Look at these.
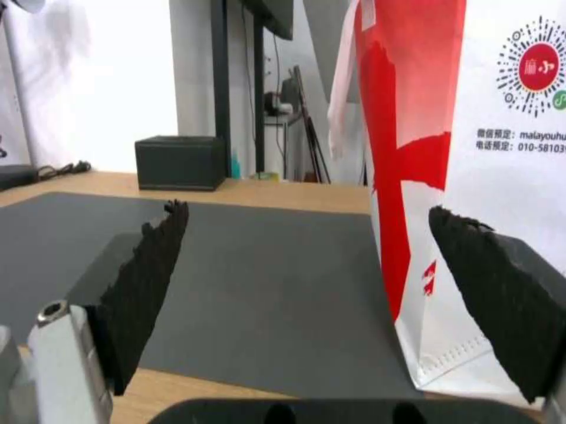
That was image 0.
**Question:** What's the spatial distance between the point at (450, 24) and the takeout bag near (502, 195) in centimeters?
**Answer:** 9.6 cm

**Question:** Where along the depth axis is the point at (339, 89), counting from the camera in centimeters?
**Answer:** 30.2 cm

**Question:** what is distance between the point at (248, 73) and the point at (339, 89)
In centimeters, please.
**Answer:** 123.8 cm

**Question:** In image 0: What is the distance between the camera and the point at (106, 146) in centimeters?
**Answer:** 91.5 cm

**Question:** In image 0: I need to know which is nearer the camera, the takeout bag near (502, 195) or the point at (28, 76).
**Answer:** the takeout bag near (502, 195)

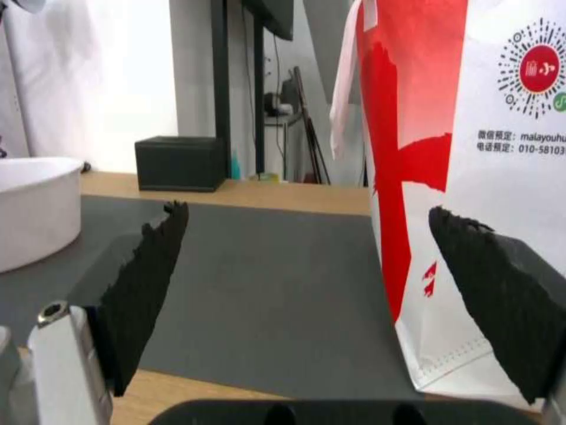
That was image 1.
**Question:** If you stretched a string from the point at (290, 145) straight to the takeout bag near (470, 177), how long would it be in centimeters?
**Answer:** 203.3 cm

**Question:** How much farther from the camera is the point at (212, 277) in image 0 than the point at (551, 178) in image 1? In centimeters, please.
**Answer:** 21.7 cm

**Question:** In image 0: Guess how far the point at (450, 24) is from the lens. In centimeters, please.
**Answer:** 18.7 cm

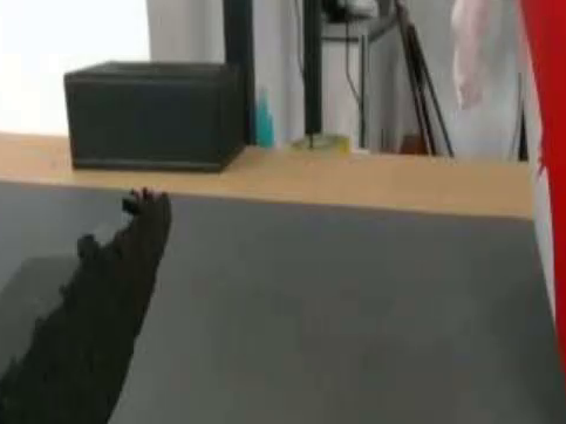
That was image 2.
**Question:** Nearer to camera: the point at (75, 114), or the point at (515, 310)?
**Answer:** the point at (515, 310)

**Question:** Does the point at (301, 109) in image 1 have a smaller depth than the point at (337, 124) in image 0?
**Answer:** no

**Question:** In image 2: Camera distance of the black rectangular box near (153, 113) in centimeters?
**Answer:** 75.5 cm

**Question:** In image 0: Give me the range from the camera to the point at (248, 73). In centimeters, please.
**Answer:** 144.1 cm

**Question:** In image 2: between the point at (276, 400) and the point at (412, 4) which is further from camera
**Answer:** the point at (412, 4)

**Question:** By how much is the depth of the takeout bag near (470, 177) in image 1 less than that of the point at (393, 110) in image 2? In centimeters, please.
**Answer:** 267.6 cm

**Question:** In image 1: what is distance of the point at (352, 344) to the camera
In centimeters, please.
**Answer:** 31.2 cm

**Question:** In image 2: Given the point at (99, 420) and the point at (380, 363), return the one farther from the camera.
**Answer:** the point at (380, 363)

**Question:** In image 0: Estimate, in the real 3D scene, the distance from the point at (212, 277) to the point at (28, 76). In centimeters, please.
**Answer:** 95.0 cm

